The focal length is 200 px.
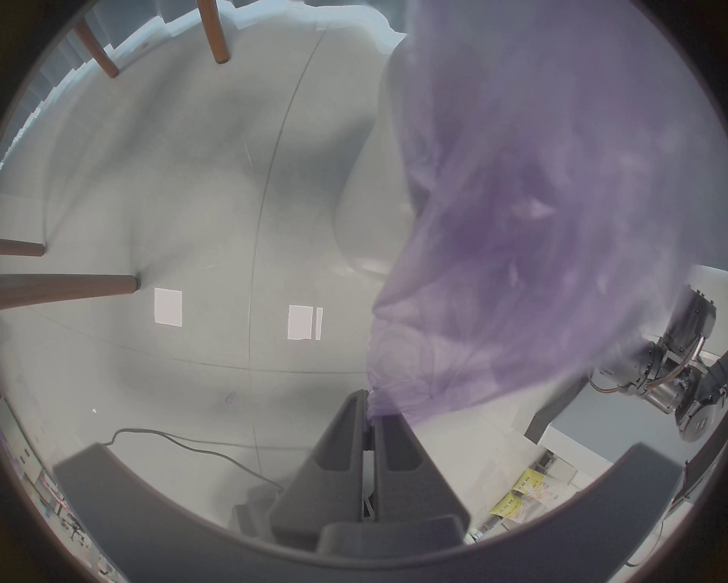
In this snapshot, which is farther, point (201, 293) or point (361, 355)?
point (361, 355)

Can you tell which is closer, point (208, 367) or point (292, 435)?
point (208, 367)

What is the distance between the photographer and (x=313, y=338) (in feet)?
1.006

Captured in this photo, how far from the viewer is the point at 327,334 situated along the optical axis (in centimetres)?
31.3

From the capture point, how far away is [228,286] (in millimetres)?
251

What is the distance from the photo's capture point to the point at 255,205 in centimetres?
24.7

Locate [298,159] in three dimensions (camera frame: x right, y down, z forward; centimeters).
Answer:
(-9.9, -20.2, 25.6)

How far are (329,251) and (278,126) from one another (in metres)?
0.219

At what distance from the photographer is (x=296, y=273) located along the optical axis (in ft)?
0.928

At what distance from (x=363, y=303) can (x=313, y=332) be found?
9.5 centimetres

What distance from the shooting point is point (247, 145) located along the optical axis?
0.739 ft

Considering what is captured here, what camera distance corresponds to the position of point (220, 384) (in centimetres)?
26.2

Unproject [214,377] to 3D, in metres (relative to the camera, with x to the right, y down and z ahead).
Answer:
(-0.243, 0.138, 0.258)

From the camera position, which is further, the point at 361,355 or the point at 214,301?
the point at 361,355

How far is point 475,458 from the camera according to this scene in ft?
1.746

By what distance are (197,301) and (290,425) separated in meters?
0.269

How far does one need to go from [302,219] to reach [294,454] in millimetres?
446

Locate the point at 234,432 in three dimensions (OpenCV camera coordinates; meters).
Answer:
(-0.241, 0.259, 0.276)

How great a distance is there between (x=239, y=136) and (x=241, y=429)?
1.627ft

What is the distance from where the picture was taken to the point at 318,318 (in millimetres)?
305

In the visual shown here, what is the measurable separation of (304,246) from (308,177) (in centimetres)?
10.6
